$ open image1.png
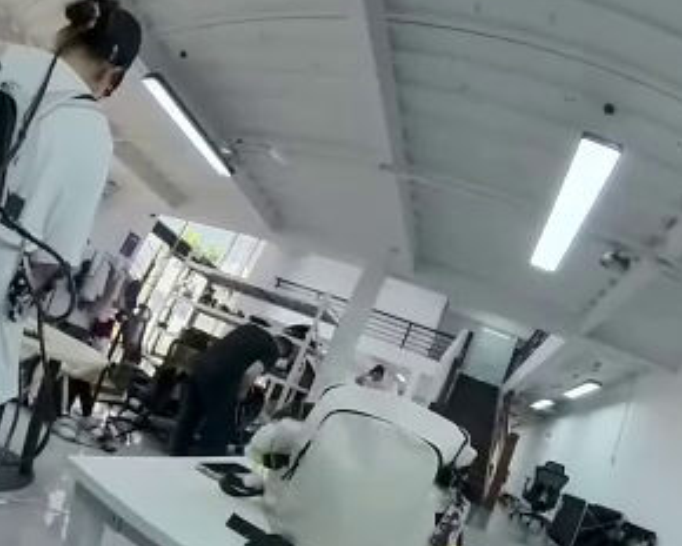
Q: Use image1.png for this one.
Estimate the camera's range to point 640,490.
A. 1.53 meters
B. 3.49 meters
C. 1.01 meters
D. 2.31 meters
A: D. 2.31 meters
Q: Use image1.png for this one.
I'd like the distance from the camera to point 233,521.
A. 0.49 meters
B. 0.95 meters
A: A. 0.49 meters
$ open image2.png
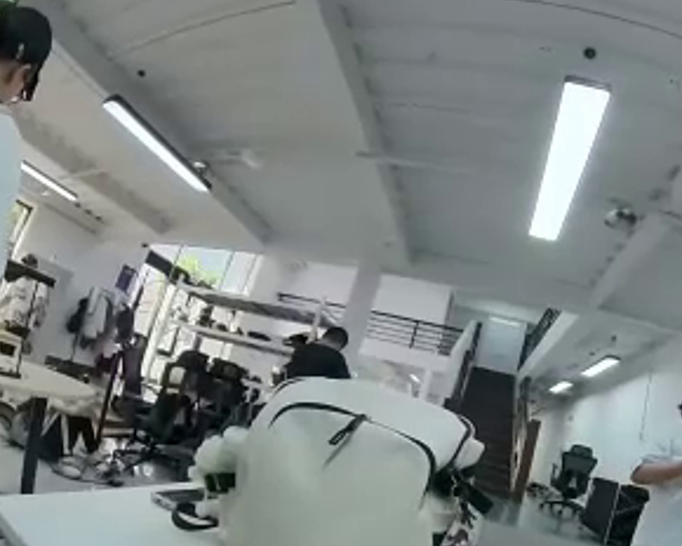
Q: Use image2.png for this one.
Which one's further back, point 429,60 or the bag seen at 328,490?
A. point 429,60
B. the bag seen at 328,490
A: A. point 429,60
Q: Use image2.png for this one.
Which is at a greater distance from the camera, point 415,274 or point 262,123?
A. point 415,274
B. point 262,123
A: A. point 415,274
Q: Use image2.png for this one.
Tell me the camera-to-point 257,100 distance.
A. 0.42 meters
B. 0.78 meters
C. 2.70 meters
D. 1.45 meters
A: C. 2.70 meters
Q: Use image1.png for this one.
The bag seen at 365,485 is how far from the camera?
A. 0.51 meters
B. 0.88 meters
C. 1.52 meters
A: A. 0.51 meters
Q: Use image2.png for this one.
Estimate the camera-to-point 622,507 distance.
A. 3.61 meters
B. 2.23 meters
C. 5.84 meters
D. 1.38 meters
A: B. 2.23 meters
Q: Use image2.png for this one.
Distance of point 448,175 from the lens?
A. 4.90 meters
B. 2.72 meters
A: B. 2.72 meters
